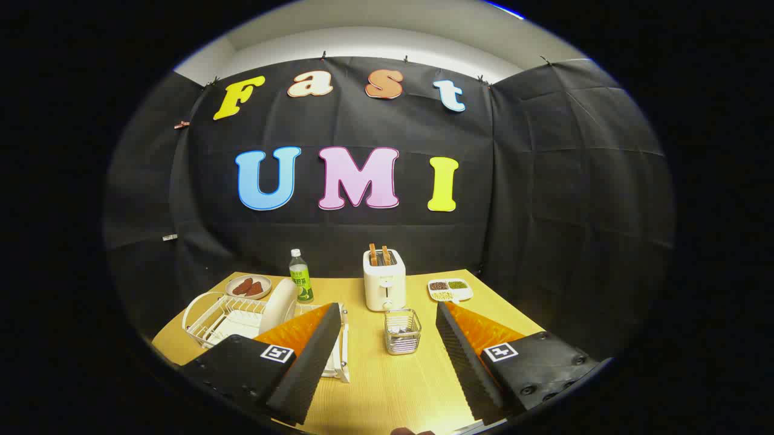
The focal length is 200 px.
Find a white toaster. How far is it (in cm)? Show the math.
Position in the image: (383, 277)
Edges: (364, 281), (405, 278)
Size in pixels = sqrt((405 - 364)^2 + (281 - 278)^2) = 41 px
Real size: about 11.5 cm
Depth = focal length * real size / size in pixels = 200 * 11.5 / 41 = 56.1 cm
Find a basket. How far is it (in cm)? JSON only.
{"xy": [401, 321], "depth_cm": 42.9}
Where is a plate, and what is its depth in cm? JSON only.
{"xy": [262, 278], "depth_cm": 66.6}
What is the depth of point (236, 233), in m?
0.724
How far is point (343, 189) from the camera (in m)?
0.811
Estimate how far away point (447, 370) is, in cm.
29.7
